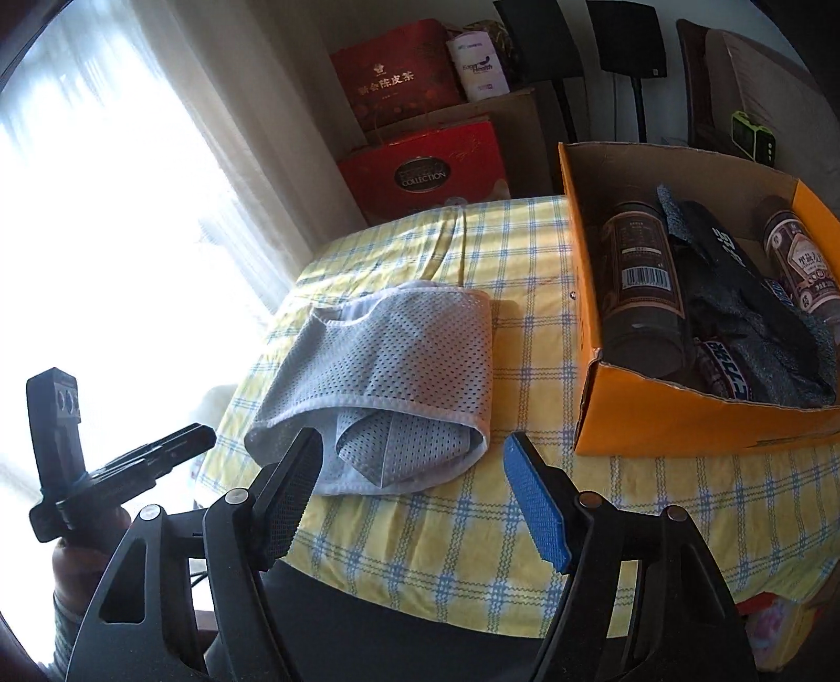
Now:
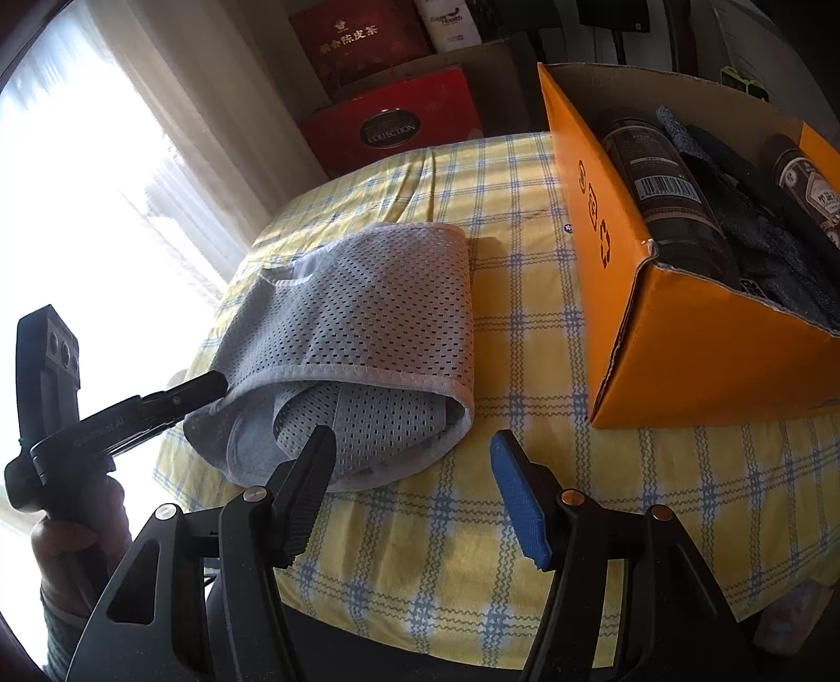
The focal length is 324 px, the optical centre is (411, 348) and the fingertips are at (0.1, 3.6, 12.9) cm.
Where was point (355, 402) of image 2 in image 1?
[403, 428]
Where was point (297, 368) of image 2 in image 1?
[360, 397]
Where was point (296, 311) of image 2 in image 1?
[357, 352]
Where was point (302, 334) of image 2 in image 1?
[363, 371]
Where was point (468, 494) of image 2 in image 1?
[483, 499]
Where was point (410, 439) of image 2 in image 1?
[443, 457]
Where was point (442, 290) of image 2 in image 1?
[471, 347]
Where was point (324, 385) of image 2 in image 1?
[380, 414]
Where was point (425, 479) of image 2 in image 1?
[452, 487]
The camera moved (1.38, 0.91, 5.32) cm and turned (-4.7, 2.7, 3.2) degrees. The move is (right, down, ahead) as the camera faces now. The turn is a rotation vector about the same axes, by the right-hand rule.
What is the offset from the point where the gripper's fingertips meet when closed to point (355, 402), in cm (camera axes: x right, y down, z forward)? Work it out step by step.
Same point in image 1: (403, 428)
Lens distortion: small
Without the rotation = (403, 428) rotated by (4.7, -2.7, -3.2) degrees = (392, 401)
Shift in x = 392 - 355 = 37 px
Pixels from centre = 392 - 411 = -19 px
Depth = (focal length * move right - pixels from centre * move ahead) / shift = (324 * 1.38 - (-19) * 5.32) / 37 = (447.12 - (-101.08)) / 37 = 548.2 / 37 = 14.8 cm
Right of the camera = (x - centre x) * depth / focal length = (355 - 411) * 14.8 / 324 = -2.6 cm
Down from the camera = (y - centre y) * depth / focal length = (402 - 348) * 14.8 / 324 = 2.5 cm
Offset = (right, down, depth) - fingertips = (-2.6, 2.5, 14.8) - (0.1, 3.6, 12.9) = (-2.7, -1.1, 1.9) cm
Would the fingertips close on that exact spot? no
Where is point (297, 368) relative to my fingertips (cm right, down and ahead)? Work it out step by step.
Same point in image 1: (360, 397)
Lens distortion: too large to triangulate
Depth by eye ~ 13.7 cm
Right of the camera ~ -5.0 cm
Down from the camera ~ 0.9 cm
Offset = (right, down, depth) - fingertips = (-5.0, 0.9, 13.7) - (0.1, 3.6, 12.9) = (-5.1, -2.7, 0.8) cm
Would the fingertips close on that exact spot? no
